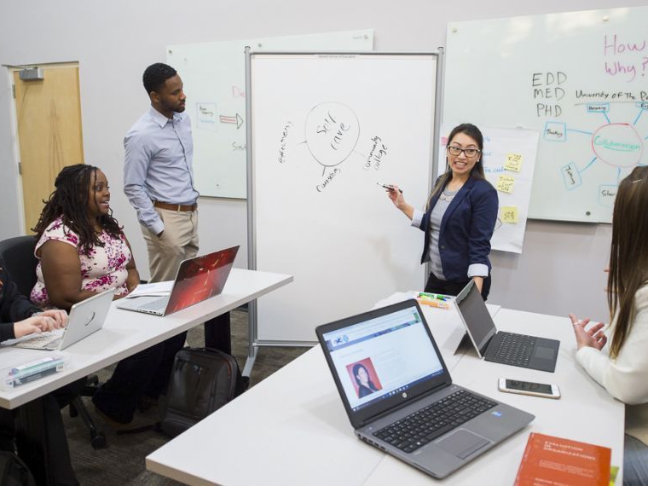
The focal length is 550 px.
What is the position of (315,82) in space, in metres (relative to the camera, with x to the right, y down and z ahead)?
(-0.04, -0.86, 2.93)

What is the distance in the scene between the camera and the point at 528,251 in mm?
3242

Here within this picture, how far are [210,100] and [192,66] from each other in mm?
280

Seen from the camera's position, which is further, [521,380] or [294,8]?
[294,8]

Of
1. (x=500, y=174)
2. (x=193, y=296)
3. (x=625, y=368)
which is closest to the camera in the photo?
(x=625, y=368)

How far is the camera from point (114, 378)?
243cm

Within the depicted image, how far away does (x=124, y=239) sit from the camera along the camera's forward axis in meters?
2.42

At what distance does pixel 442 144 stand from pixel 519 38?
0.70 m

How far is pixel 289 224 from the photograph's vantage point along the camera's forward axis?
3060mm

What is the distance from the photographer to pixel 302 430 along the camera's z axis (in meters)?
1.24

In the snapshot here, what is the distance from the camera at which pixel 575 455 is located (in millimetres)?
1087

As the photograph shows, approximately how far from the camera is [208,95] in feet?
13.0

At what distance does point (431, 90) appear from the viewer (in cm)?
287

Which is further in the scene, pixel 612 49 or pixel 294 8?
pixel 294 8

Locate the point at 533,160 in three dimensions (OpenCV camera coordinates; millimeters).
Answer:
(1176, -462, 3074)

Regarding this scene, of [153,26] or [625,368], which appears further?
[153,26]

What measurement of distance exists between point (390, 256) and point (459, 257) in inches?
20.6

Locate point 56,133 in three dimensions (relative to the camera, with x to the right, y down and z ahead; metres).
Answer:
(-2.36, -0.97, 4.81)

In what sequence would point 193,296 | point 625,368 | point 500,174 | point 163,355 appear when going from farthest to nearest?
point 500,174, point 163,355, point 193,296, point 625,368

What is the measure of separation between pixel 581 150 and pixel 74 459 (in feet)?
9.50

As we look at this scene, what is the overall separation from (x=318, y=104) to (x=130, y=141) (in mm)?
1056

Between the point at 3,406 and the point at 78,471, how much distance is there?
3.06 feet

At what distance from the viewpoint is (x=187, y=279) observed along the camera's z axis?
1951 millimetres
